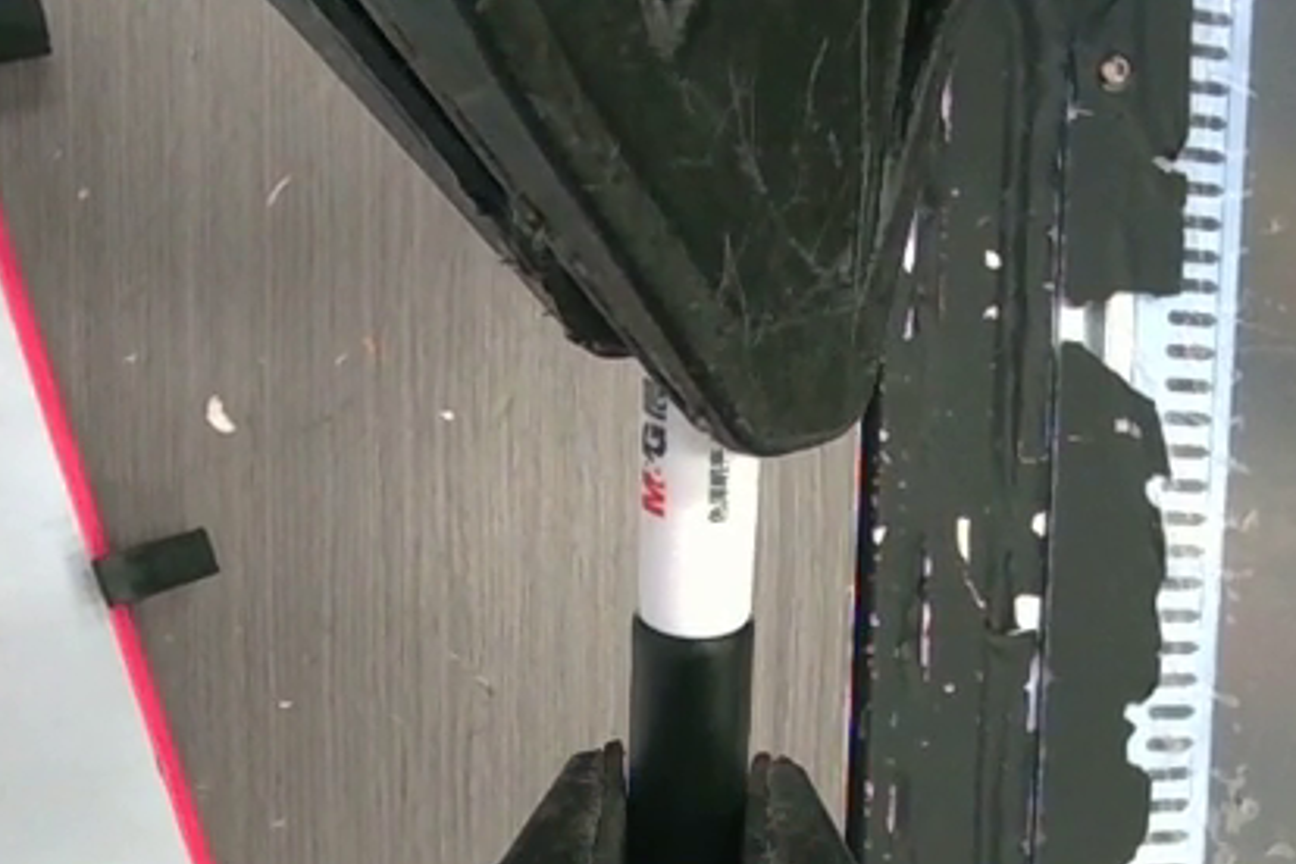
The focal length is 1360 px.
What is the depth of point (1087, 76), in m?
0.433
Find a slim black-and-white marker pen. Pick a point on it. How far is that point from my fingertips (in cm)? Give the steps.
Where the fingertips would meet: pixel (674, 782), depth ~ 14.9 cm
Slim black-and-white marker pen: pixel (702, 483), depth ~ 11.0 cm
Forward = object depth - fingertip depth = 11.0 - 14.9 = -3.9 cm
Right of the fingertips ~ 0.3 cm
Down from the fingertips ~ -2.9 cm
Total distance = sqrt(forward**2 + right**2 + down**2) = sqrt((-3.9)**2 + 0.3**2 + (-2.9)**2) = 4.9 cm
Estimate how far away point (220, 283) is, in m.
0.374
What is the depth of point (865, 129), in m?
0.089
